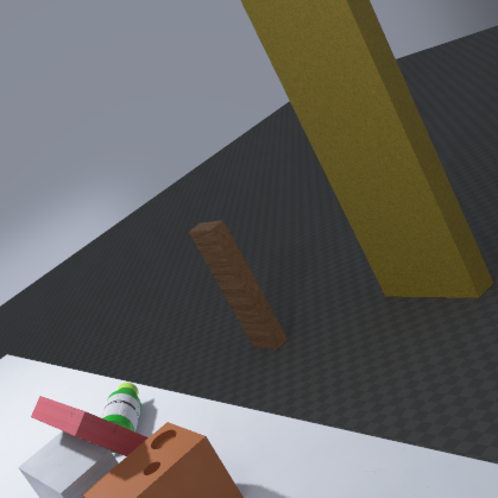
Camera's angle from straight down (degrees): 73
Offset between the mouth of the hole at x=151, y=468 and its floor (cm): 0.9
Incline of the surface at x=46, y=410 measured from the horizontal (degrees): 31
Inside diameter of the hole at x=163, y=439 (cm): 2.9
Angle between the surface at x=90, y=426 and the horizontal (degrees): 90
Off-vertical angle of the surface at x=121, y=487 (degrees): 90
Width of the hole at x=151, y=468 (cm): 1.9
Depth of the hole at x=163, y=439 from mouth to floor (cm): 0.8
